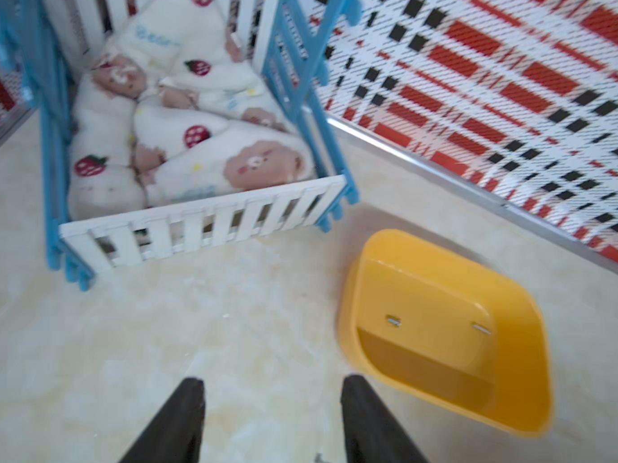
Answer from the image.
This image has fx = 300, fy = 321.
Prompt: Would you need to slide right to line up with the crib? Return JSON.
Response: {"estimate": false}

Prompt: Report the distance the yellow storage box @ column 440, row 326 lies ahead of the fingertips along the gripper's heading. Report lengths in inches. Return JSON.
Response: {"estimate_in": 9.3}

Prompt: How far am I from the blanket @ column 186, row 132, measured at the fingertips, in inches? Return JSON.
Response: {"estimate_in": 11.9}

Prompt: How far across, left or right, is the yellow storage box from the jaws, in inches? Return JSON. Use signs: + is right.
Response: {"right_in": 8.9}

